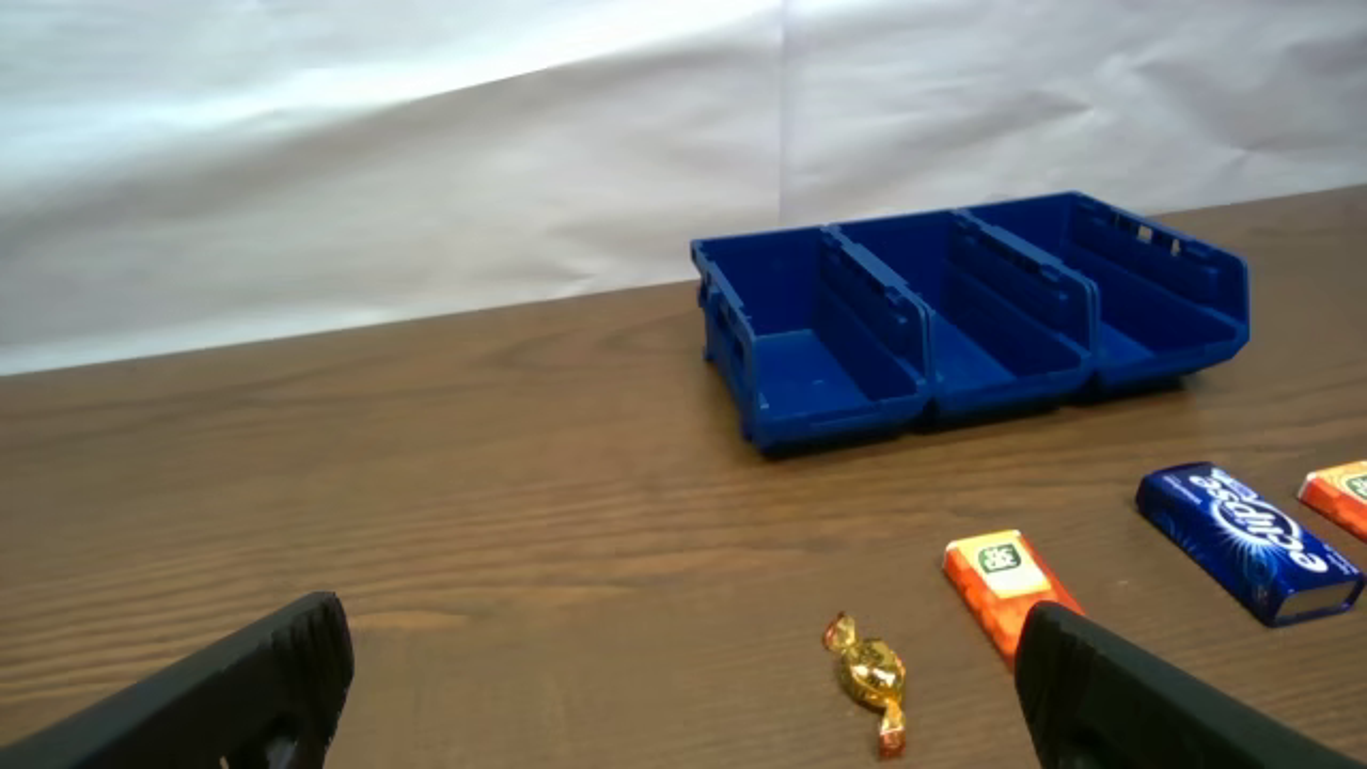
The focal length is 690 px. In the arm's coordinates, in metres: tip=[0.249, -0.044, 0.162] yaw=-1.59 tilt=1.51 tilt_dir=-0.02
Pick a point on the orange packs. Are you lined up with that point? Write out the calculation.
Orange packs: pixel (1007, 592)
Going straight down, the gripper lands: below the picture
Error right in the picture ≈ 0.124 m
Error up in the picture ≈ 0.148 m
Picture right, in the arm's axes = (cos(yaw), sin(yaw)) = (cos(-1.59), sin(-1.59)) = (-0.019, -1.000)
Picture up, in the arm's axes = (-sin(yaw), cos(yaw)) = (1.000, -0.019)
Move = error right × picture right + error up × picture up = 0.124 × (-0.019, -1.000) + 0.148 × (1.000, -0.019) = (0.146, -0.127) m
Target = tip + move = (0.249, -0.044) + (0.146, -0.127) = (0.395, -0.171) m
Length of the move = √(0.146² + (-0.127)²) = 0.194 m
Lined up (within 0.02 m)? 0.194 ≥ 0.02, so no
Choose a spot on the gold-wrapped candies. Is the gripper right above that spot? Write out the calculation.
Gold-wrapped candies: pixel (868, 673)
Going straight down, the gripper lands: below the picture
Error right in the picture ≈ 0.061 m
Error up in the picture ≈ 0.113 m
Picture right, in the arm's axes = (cos(yaw), sin(yaw)) = (cos(-1.59), sin(-1.59)) = (-0.019, -1.000)
Picture up, in the arm's axes = (-sin(yaw), cos(yaw)) = (1.000, -0.019)
Move = error right × picture right + error up × picture up = 0.061 × (-0.019, -1.000) + 0.113 × (1.000, -0.019) = (0.112, -0.063) m
Target = tip + move = (0.249, -0.044) + (0.112, -0.063) = (0.361, -0.107) m
Length of the move = √(0.112² + (-0.063)²) = 0.129 m
Lined up (within 0.02 m)? 0.129 ≥ 0.02, so no
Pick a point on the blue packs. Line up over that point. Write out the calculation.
Blue packs: pixel (1246, 541)
Going straight down, the gripper lands: below the picture
Error right in the picture ≈ 0.225 m
Error up in the picture ≈ 0.165 m
Picture right, in the arm's axes = (cos(yaw), sin(yaw)) = (cos(-1.59), sin(-1.59)) = (-0.019, -1.000)
Picture up, in the arm's axes = (-sin(yaw), cos(yaw)) = (1.000, -0.019)
Move = error right × picture right + error up × picture up = 0.225 × (-0.019, -1.000) + 0.165 × (1.000, -0.019) = (0.161, -0.228) m
Target = tip + move = (0.249, -0.044) + (0.161, -0.228) = (0.410, -0.272) m
Length of the move = √(0.161² + (-0.228)²) = 0.279 m
Lined up already (within 0.02 m)? 0.279 ≥ 0.02, so no
